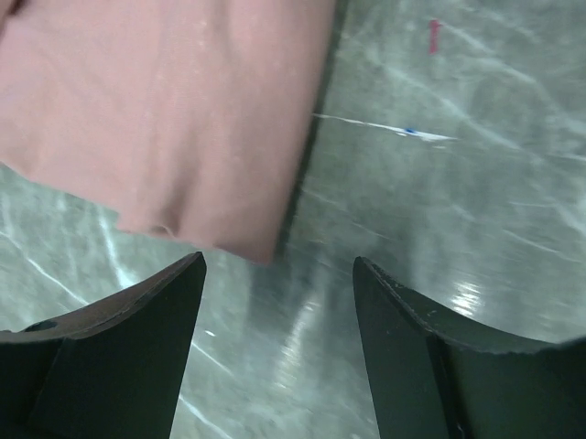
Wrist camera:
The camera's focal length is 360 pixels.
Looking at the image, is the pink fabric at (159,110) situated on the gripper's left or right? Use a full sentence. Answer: Measured against the claw, the pink fabric at (159,110) lies left.
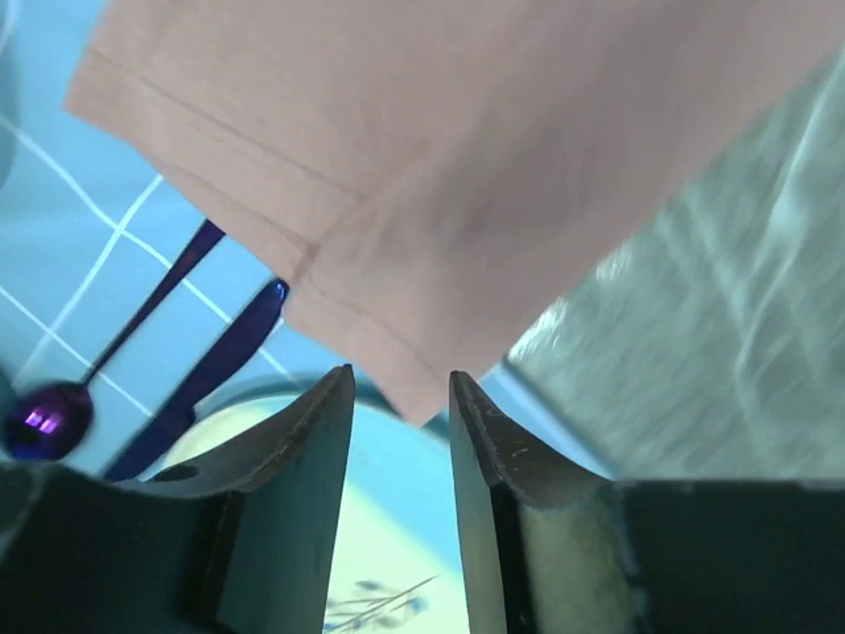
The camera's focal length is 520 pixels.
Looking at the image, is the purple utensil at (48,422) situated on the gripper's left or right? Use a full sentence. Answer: Measured against the claw, the purple utensil at (48,422) lies left.
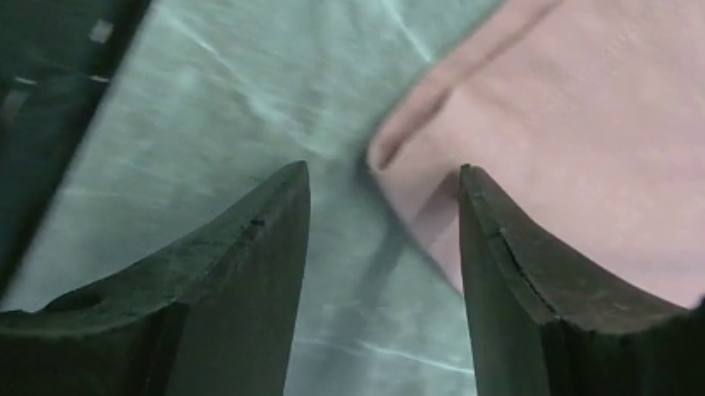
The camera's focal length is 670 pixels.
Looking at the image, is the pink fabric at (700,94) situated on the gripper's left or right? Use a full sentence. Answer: Measured against the claw, the pink fabric at (700,94) lies right.
